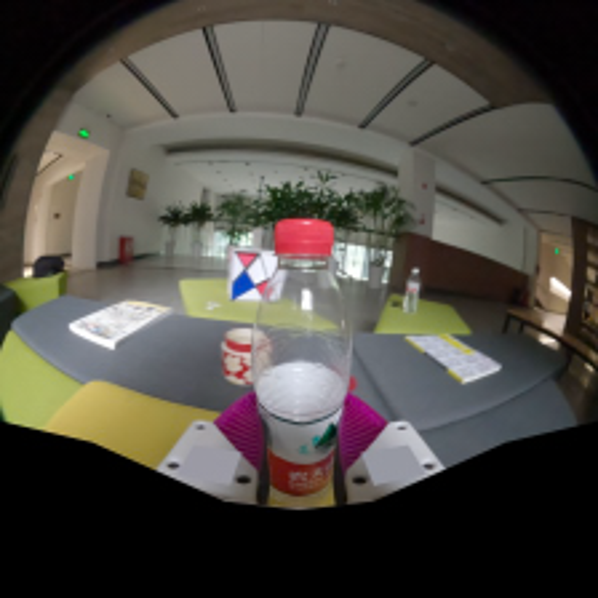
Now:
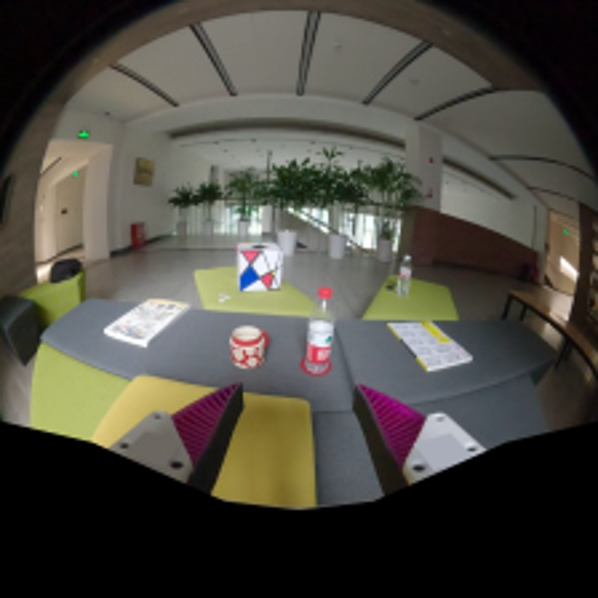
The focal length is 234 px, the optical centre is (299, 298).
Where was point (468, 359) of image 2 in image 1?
[497, 368]
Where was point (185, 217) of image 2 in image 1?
[174, 237]
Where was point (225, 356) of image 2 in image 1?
[211, 367]
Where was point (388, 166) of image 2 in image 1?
[382, 191]
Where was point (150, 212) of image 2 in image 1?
[140, 227]
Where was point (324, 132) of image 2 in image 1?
[318, 157]
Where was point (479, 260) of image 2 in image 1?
[470, 286]
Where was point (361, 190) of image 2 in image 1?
[355, 215]
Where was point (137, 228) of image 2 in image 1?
[126, 241]
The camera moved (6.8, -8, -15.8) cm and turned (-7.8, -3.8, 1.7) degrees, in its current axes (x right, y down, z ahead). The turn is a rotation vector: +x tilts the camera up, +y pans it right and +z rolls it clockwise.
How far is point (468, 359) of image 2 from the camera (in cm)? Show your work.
Same point in image 1: (497, 368)
Lens distortion: too large to triangulate
Depth by eye ≈ 64.4 cm
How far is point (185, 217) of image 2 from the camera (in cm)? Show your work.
Same point in image 1: (174, 237)
Lens distortion: too large to triangulate
Depth by eye ≈ 600.1 cm
